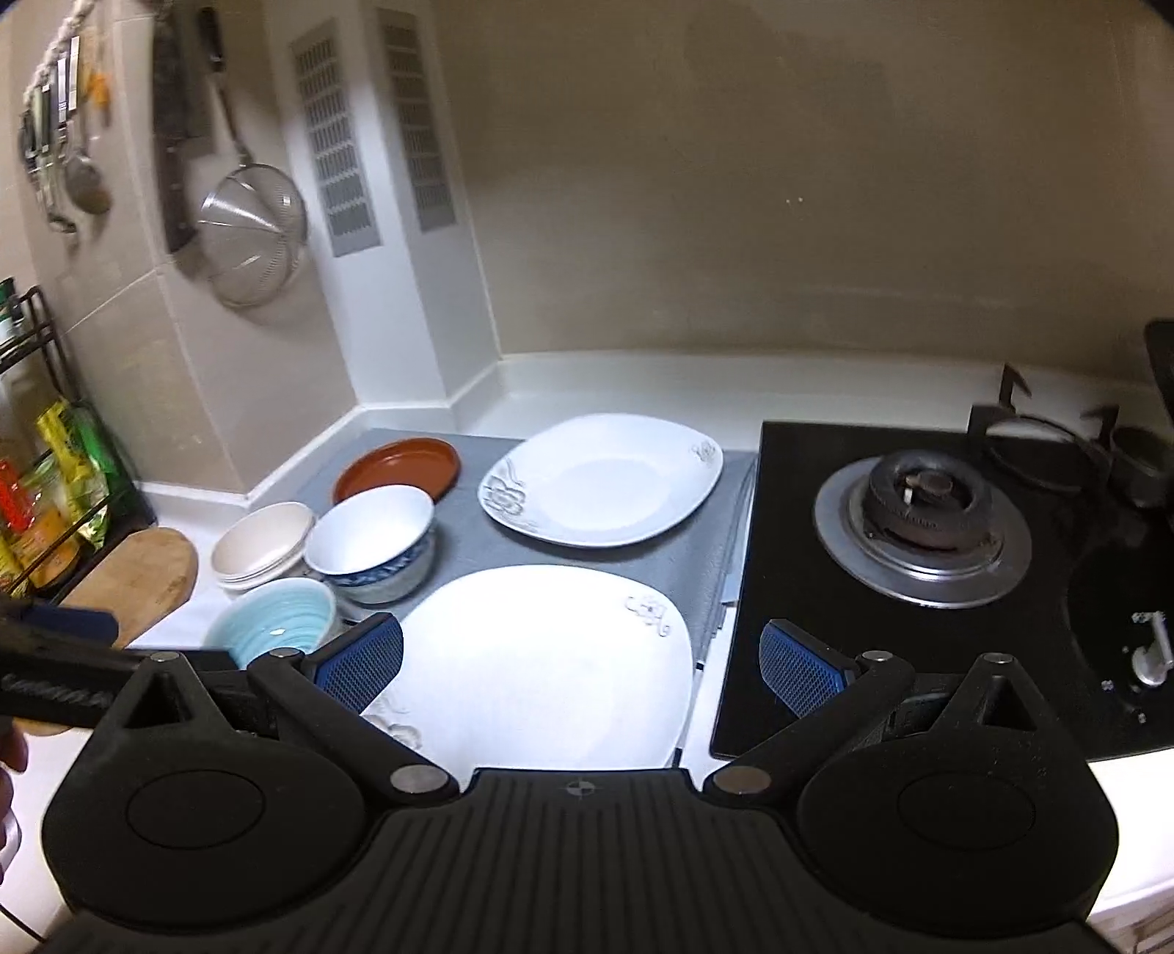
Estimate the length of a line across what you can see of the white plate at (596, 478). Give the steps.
Physical size ≈ 21.7 cm
Opposite edges: (482, 480), (717, 480)
Size in pixels = 717 − 482 = 235 px
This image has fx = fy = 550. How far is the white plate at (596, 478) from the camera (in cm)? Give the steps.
Distance = focal length × physical size / size in pixels = 550 × 21.7 / 235 = 50.8 cm
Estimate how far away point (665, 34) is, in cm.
44.7
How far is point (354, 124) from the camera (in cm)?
47.2
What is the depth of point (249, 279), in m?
0.468
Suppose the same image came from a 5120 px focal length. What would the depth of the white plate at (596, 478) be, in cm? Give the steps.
Distance = focal length × physical size / size in pixels = 5120 × 21.7 / 235 = 472.8 cm
